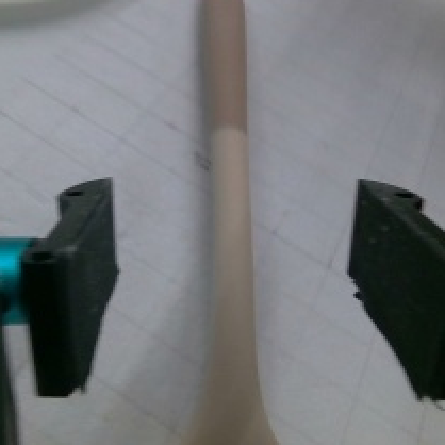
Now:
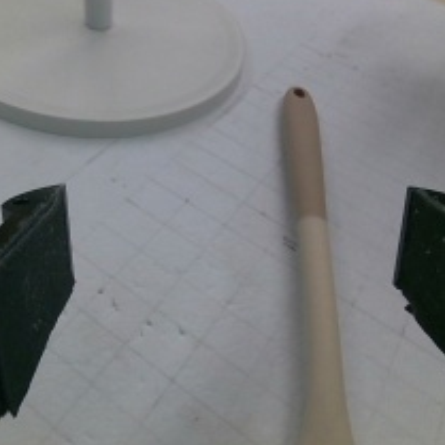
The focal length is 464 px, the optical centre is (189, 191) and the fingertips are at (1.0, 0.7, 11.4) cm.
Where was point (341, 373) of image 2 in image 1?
[254, 318]
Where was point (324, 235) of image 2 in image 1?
[243, 151]
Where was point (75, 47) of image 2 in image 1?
out of view
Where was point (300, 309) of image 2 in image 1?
[210, 241]
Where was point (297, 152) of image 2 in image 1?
[216, 52]
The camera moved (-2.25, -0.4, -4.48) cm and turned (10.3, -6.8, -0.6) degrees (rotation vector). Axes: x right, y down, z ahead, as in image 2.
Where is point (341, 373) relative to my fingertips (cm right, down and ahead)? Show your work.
Match in image 1: (254, 318)
Lens distortion: small
With the camera's turn undone = (254, 318) rotated by (-10.3, 6.8, 0.6) degrees = (316, 419)
Parallax in y = 419 − 373 = 46 px
Pixels from centre = 419 − 191 = 228 px
Depth = (focal length × move down − pixels from centre × move ahead) / parallax = (464 × (-0.4) − 228 × (-4.48)) / 46 = (-185.6 − (-1021.44)) / 46 = 835.84 / 46 = 18.2 cm
Right of the camera = (x − centre x) × depth / focal length = (341 − 189) × 18.2 / 464 = 6.0 cm
Down from the camera = (y − centre y) × depth / focal length = (373 − 191) × 18.2 / 464 = 7.1 cm
Offset = (right, down, depth) − fingertips = (6.0, 7.1, 18.2) − (1.0, 0.7, 11.4) = (5.0, 6.4, 6.8) cm
Would the fingertips close on that exact spot? no
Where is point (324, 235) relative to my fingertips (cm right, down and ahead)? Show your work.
Match in image 1: (243, 151)
Lens distortion: small
With the camera's turn undone = (243, 151) rotated by (-10.3, 6.8, 0.6) degrees = (300, 236)
Parallax in x = 300 − 324 = -24 px
Pixels from centre = 300 − 189 = 111 px
Depth = (focal length × move right − pixels from centre × move ahead) / parallax = (464 × (-2.25) − 111 × (-4.48)) / (-24) = (-1044 − (-497.28)) / (-24) = -546.72 / (-24) = 22.8 cm
Right of the camera = (x − centre x) × depth / focal length = (324 − 189) × 22.8 / 464 = 6.6 cm
Down from the camera = (y − centre y) × depth / focal length = (235 − 191) × 22.8 / 464 = 2.2 cm
Offset = (right, down, depth) − fingertips = (6.6, 2.2, 22.8) − (1.0, 0.7, 11.4) = (5.6, 1.5, 11.4) cm
Would the fingertips close on that exact spot? no
